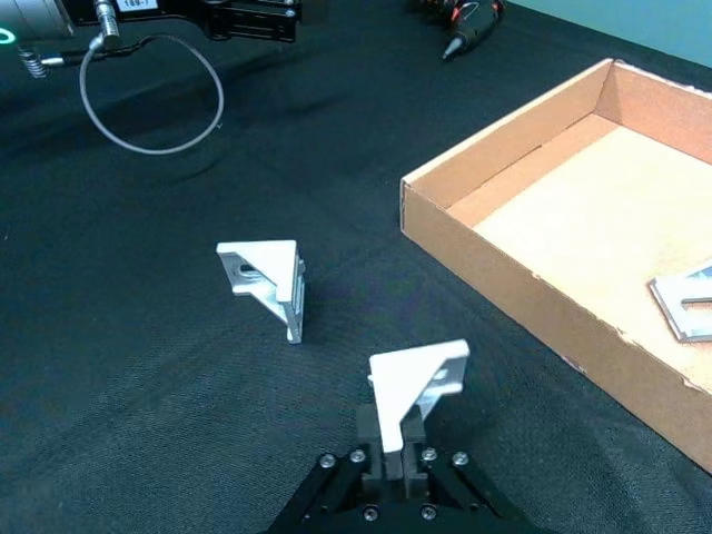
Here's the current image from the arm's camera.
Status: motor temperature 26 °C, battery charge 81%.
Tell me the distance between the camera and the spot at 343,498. 11.8 cm.
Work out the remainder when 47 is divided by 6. The remainder is 5.
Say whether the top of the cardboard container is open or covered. The top of the cardboard container is open.
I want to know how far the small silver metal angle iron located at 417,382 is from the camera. 16.0 cm.
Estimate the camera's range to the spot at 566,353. 20.3 cm.
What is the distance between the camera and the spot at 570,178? 28.7 cm.
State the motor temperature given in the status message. The motor temperature is 26 °C.
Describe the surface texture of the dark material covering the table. It looks like woven fabric with some faint wrinkles.
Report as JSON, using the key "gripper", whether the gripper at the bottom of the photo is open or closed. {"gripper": "closed"}
